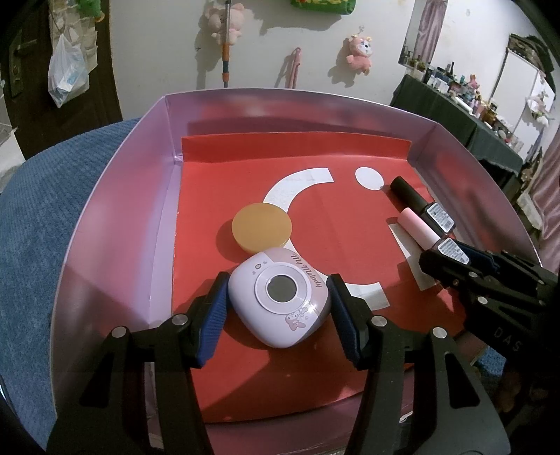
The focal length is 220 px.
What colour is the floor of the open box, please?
Red
how far away is the surface at (x=269, y=135) from the camera in this shot
0.185m.
Please compare the orange round lid at (x=261, y=228) and the pink-walled box at (x=116, y=217) and say which is nearer to the camera.
The pink-walled box.
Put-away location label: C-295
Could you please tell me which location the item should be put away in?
The item should be put away in location C-295.
Who is nearer to the camera, the surface at (x=218, y=337) or the surface at (x=163, y=251)?
The surface at (x=218, y=337).
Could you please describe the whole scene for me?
A black gripper is holding a pale, faceted object with a ringed centre over an open box with a flat floor and a few small items inside. Behind the box are a pale wall with small hanging toys and a cloth-covered table crowded with bottles and other items.
How far from the camera would you say the surface at (x=302, y=335) is?
0.091m.
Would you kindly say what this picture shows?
It shows a gripper holding a pale object with a round dark centre above an open box in a cluttered room.
